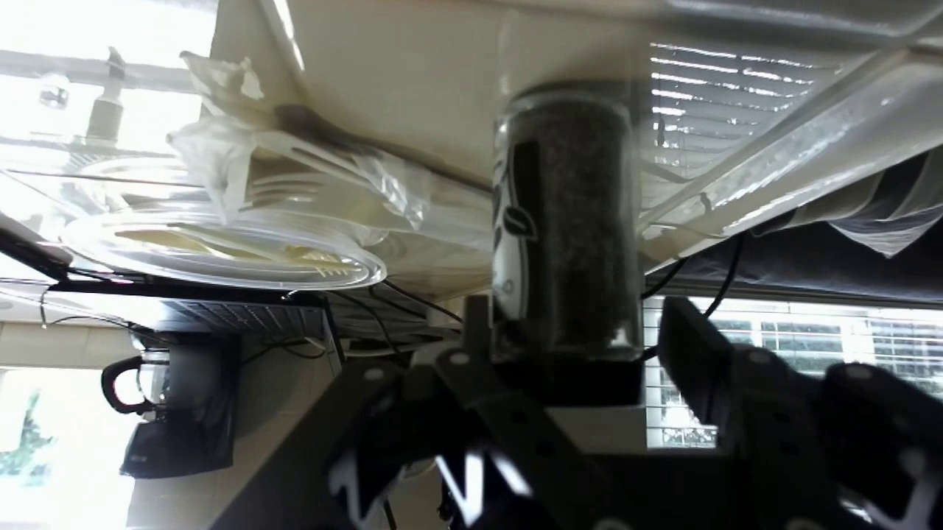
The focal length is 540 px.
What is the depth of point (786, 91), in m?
0.152
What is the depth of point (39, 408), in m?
1.137
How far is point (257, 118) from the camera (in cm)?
17.8
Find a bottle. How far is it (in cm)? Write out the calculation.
Pixel: (583, 220)
Edge pixels: (568, 82), (568, 354)
Size in the image = 354 − 82 = 272 px
Physical size ≈ 7.7 cm
Depth = focal length × physical size ÷ size in the image = 540 × 7.7 ÷ 272 = 15.3 cm
